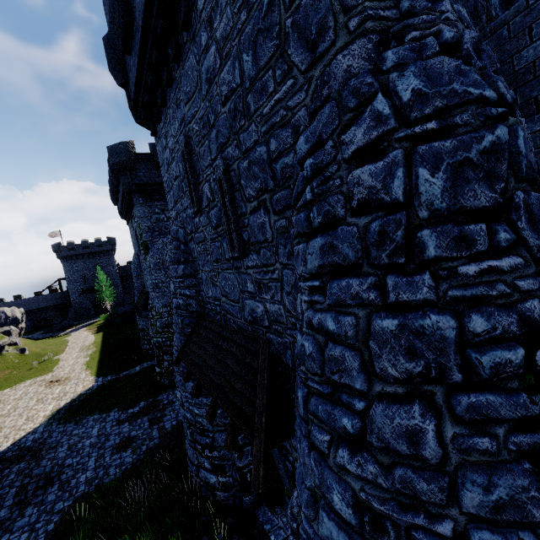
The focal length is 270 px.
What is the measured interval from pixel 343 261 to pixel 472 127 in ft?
4.79

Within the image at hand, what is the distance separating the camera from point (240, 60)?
434 cm

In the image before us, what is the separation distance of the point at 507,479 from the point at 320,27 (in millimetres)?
4497

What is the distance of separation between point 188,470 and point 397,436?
11290mm

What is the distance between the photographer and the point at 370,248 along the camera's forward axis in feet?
8.11

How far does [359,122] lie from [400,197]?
894 millimetres

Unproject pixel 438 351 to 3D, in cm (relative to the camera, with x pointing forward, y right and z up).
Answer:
(223, 139, -67)

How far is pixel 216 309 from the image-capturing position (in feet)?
26.1

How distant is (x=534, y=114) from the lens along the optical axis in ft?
10.1

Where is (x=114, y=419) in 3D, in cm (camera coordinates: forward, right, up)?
(1577, -909, -875)

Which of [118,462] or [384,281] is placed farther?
[118,462]

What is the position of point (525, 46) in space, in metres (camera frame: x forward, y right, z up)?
(3.05, 2.88, 2.52)

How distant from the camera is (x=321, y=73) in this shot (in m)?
3.02

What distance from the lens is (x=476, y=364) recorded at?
6.98 feet

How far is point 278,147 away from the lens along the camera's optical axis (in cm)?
394

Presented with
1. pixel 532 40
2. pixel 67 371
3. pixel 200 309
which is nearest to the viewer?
pixel 532 40

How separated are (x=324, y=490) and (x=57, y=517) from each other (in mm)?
12446

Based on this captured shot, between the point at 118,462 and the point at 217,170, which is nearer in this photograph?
the point at 217,170

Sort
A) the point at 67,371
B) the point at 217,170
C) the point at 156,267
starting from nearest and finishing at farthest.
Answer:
1. the point at 217,170
2. the point at 156,267
3. the point at 67,371

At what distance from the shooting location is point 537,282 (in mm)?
2146

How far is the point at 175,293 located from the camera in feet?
32.4

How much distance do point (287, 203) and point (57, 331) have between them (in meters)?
58.9

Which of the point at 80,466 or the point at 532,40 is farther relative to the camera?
the point at 80,466
